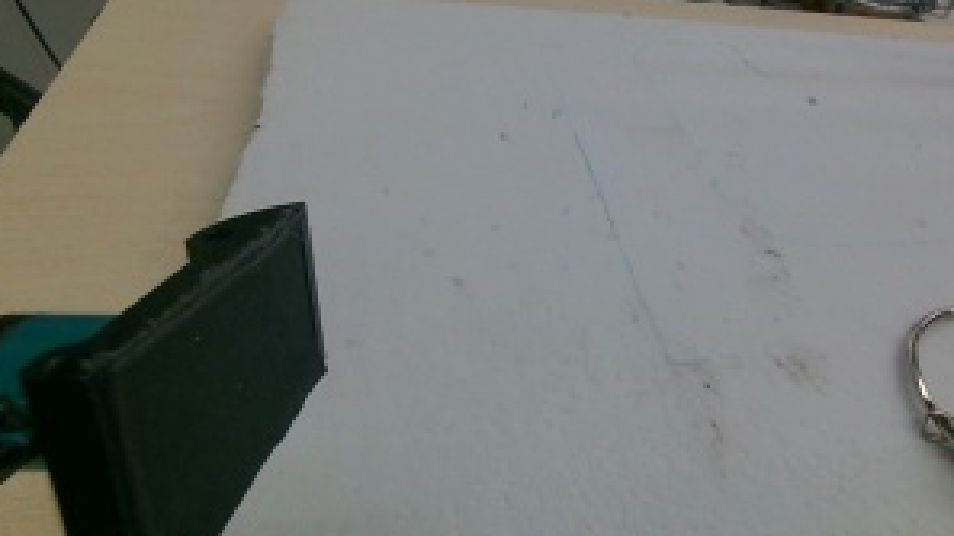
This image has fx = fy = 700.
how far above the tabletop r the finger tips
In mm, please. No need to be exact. The tips are 94 mm up.
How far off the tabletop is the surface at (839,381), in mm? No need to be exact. It's 0 mm up.
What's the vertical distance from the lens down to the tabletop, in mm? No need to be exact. It's 164 mm up.
